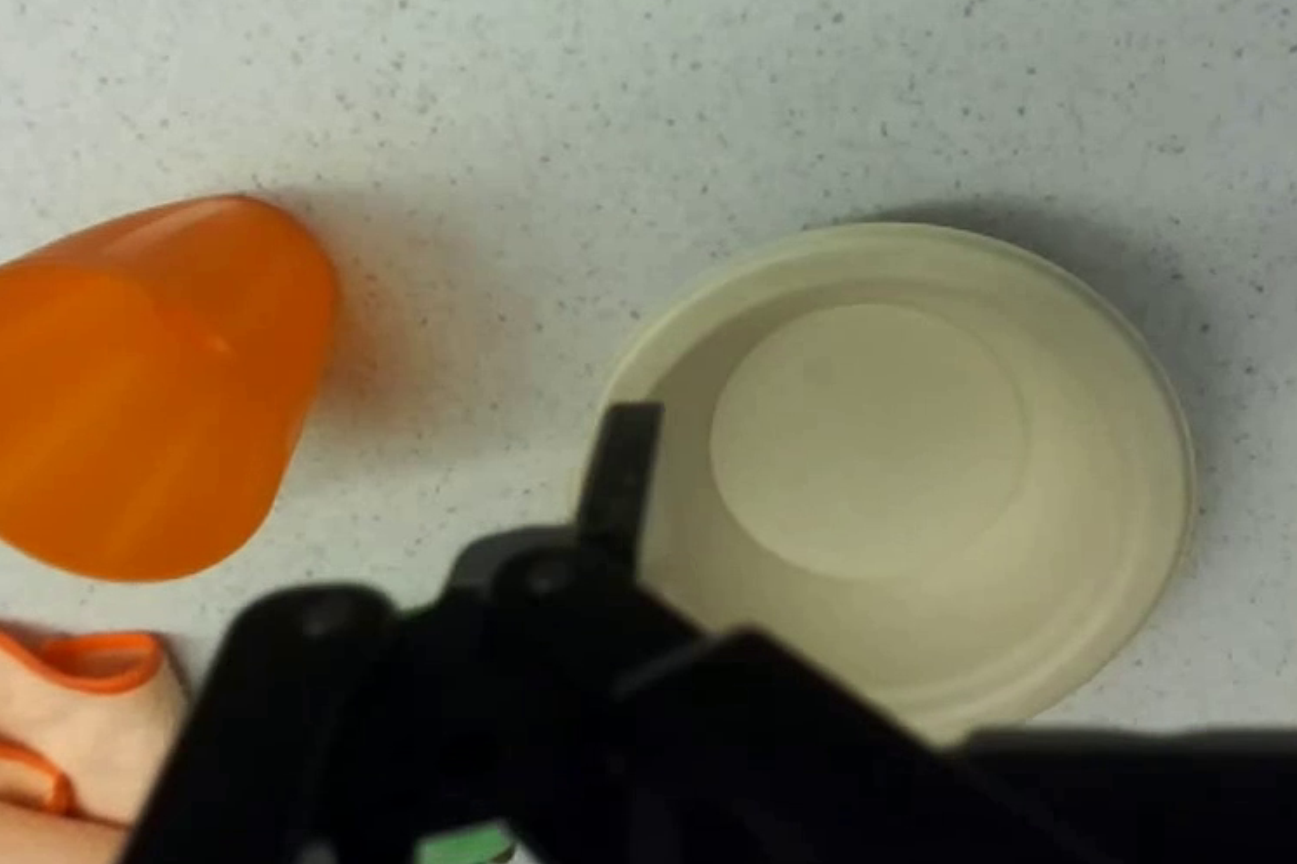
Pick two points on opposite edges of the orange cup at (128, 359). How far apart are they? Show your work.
Real span ≈ 7.6 cm
Edges: (76, 235), (214, 562)
Span in pixels = √((214 - 76)² + (562 - 235)²) = 355 px
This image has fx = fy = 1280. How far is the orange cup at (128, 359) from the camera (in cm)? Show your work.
Depth = focal length · real span / span in pixels = 1280 · 7.6 / 355 = 27.4 cm
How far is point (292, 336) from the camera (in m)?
0.30
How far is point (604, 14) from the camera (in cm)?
31.3
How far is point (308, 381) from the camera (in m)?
0.30
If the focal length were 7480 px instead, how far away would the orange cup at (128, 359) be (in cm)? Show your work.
Depth = focal length · real span / span in pixels = 7480 · 7.6 / 355 = 160.1 cm
